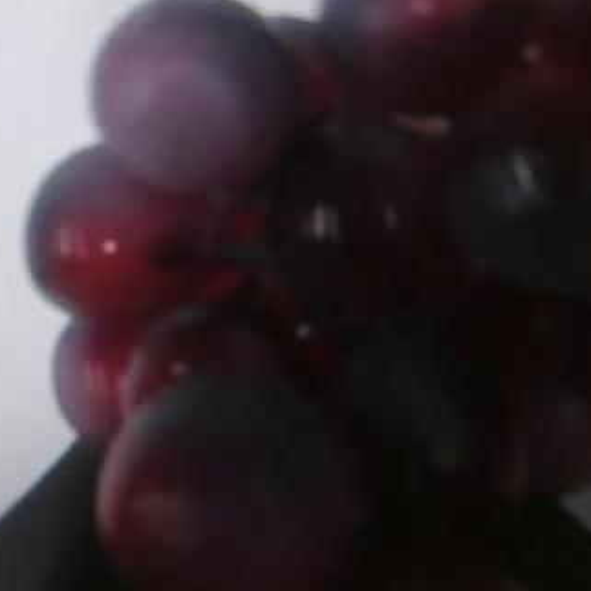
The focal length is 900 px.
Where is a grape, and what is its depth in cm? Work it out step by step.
Location: (198, 92)
Edge pixels: (123, 21), (267, 166)
Apparent size = √((267 - 123)² + (166 - 21)²) = 204 px
Real size ≈ 2.0 cm
Depth = focal length · real size / apparent size = 900 · 2.0 / 204 = 8.8 cm
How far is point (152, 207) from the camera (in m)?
0.094
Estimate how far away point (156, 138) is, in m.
0.084
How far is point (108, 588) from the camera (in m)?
0.087
